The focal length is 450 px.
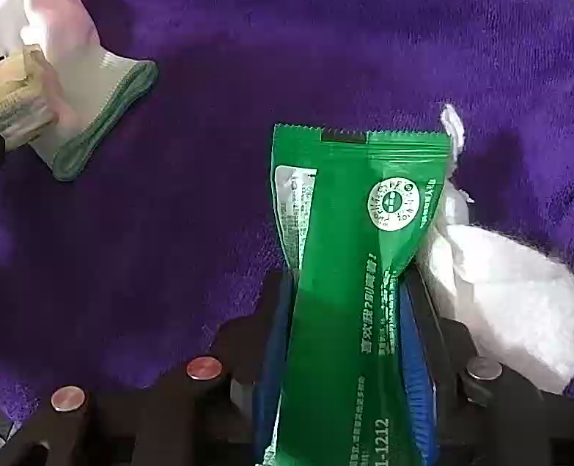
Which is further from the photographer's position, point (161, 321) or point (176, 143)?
point (176, 143)

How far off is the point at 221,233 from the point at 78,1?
0.171 metres

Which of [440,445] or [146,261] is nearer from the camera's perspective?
[440,445]

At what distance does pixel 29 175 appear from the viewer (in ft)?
0.673

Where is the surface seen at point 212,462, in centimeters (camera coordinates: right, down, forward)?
(-1.4, 4.0, 7.1)

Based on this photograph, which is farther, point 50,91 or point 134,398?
point 50,91

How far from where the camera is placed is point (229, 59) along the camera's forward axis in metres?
0.197

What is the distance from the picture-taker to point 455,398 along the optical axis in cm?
7.2

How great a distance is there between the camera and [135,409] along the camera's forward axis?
7.7 cm

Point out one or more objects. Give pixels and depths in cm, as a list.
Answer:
- green wet-wipe packet (357, 256): 11.5 cm
- crumpled white tissue (511, 300): 9.1 cm

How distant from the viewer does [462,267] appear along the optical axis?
10.9 centimetres

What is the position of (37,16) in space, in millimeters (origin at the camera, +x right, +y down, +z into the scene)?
(-138, -108, 195)

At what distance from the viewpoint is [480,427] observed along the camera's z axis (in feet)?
0.216

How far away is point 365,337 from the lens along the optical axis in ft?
0.347

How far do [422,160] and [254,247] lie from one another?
6.6 centimetres

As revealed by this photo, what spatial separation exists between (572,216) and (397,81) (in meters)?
0.087

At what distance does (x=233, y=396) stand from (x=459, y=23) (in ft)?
0.489

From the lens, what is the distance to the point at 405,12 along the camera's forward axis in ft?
0.520
